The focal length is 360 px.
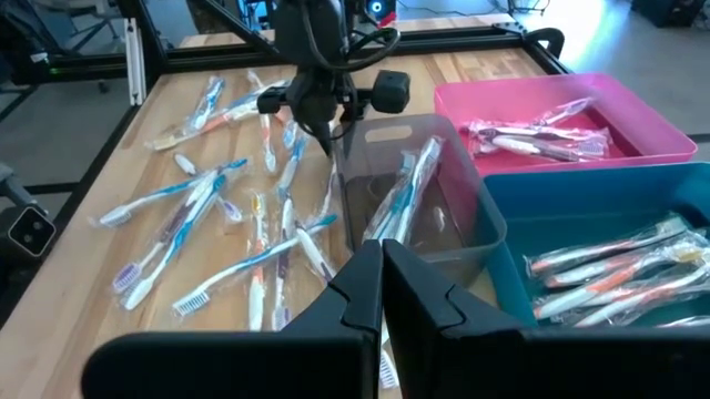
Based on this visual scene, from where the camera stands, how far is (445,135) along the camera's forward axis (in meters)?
0.420

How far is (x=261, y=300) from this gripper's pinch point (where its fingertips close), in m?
0.271

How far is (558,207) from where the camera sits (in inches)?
15.74

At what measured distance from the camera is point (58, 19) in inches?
104.49

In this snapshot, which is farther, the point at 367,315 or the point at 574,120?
the point at 574,120

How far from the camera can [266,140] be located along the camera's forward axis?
0.523 m

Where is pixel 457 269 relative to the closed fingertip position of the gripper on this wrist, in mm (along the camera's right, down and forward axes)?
(81, 46, 210)

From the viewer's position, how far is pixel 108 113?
2274 mm

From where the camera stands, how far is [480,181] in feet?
1.134

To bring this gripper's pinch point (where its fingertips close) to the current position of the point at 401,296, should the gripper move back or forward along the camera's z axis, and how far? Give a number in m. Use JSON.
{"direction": "back", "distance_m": 0.032}

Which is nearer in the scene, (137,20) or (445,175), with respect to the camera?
(445,175)

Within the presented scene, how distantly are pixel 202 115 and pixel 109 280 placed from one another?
0.276m

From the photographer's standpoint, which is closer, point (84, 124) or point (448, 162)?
point (448, 162)

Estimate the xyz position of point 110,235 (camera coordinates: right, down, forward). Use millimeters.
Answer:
(-284, 46, 418)

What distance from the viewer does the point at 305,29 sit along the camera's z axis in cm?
31.6

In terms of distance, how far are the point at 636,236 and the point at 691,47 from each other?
10.114ft

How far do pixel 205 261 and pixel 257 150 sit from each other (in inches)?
7.34

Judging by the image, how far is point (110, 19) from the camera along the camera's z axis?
284.7 centimetres

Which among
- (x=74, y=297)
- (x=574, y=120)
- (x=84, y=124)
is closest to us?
(x=74, y=297)

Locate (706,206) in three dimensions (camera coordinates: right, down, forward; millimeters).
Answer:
(370, 11, 375)

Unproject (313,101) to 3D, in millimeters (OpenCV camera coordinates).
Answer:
(-44, -103, 392)

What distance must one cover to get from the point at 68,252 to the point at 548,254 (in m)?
0.521

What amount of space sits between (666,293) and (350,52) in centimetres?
36.6

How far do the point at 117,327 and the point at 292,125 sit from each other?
13.28 inches

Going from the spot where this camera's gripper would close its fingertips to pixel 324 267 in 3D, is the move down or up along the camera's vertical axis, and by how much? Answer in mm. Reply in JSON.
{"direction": "down", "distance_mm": 50}

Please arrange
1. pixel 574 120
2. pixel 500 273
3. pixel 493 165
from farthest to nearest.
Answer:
pixel 574 120 → pixel 493 165 → pixel 500 273

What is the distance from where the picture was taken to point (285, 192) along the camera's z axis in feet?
1.479
